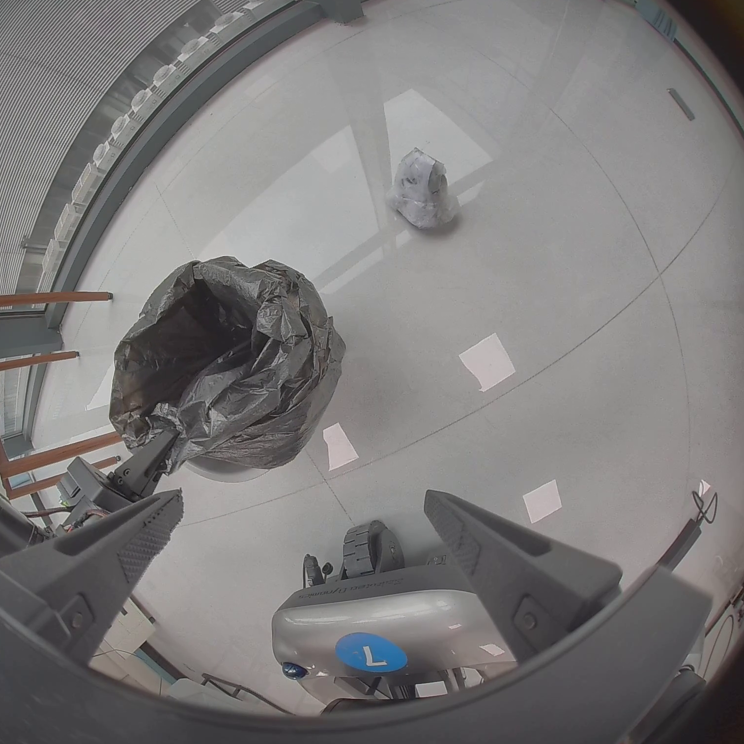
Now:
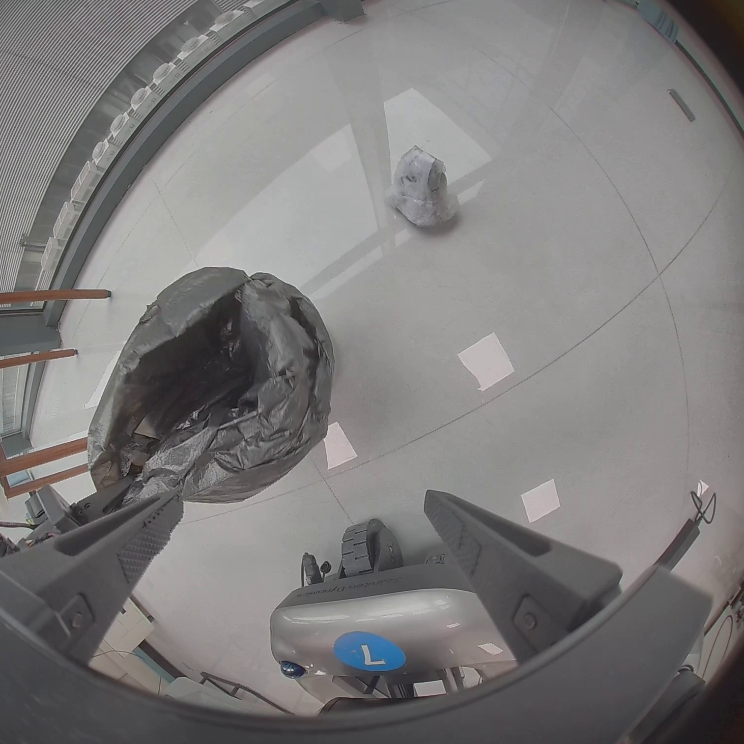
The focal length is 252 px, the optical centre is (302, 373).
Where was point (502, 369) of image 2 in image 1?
[504, 370]
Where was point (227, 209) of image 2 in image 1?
[228, 211]
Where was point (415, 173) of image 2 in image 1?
[415, 175]
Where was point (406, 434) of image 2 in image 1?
[408, 435]
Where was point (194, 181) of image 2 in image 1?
[195, 183]
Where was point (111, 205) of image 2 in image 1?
[113, 207]
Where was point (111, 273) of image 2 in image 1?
[113, 276]
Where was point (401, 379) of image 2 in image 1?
[402, 380]
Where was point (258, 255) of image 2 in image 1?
[259, 254]
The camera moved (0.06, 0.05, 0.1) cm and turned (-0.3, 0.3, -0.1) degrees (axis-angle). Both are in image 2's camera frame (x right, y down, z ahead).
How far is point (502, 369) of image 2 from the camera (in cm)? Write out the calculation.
Same point in image 1: (504, 370)
Lens distortion: too large to triangulate
Depth: about 32.6 cm
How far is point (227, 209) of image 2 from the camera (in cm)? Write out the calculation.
Same point in image 1: (228, 211)
Lens distortion: too large to triangulate
Depth: about 44.6 cm
